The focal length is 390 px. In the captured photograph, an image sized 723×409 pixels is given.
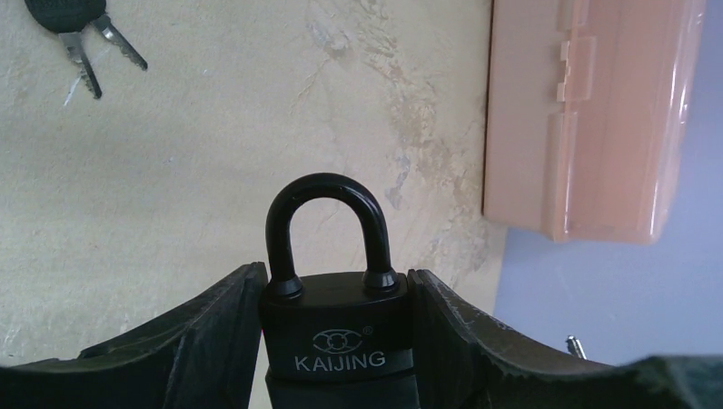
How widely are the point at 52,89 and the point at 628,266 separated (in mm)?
723

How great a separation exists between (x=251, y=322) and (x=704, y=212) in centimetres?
68.7

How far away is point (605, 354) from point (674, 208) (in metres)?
0.25

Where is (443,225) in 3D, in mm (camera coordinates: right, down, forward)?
(104, 27, 499)

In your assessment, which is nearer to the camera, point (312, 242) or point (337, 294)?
point (337, 294)

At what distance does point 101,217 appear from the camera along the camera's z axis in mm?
205

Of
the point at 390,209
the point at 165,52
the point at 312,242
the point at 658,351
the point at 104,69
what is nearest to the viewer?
the point at 104,69

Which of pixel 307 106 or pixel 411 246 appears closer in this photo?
pixel 307 106

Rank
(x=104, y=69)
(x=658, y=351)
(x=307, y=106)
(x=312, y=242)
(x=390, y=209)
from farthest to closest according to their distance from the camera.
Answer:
(x=658, y=351), (x=390, y=209), (x=312, y=242), (x=307, y=106), (x=104, y=69)

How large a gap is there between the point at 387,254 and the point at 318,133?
201mm

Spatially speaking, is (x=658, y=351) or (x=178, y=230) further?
(x=658, y=351)

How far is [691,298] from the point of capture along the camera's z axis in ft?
1.83

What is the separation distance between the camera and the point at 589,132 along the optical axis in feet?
1.51

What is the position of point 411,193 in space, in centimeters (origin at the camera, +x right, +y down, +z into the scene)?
(5.5, -1.2, 43.2)

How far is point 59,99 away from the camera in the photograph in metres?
0.18

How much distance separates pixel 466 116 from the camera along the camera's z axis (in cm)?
50.7

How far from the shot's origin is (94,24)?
0.19m

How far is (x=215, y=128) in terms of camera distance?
0.815 ft

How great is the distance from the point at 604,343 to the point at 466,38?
1.689 feet

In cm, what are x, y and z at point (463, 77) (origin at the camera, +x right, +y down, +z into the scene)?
(12.7, -15.7, 48.8)

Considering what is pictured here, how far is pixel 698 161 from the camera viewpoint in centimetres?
57.0

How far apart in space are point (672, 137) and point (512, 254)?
344mm

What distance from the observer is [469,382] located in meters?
0.07
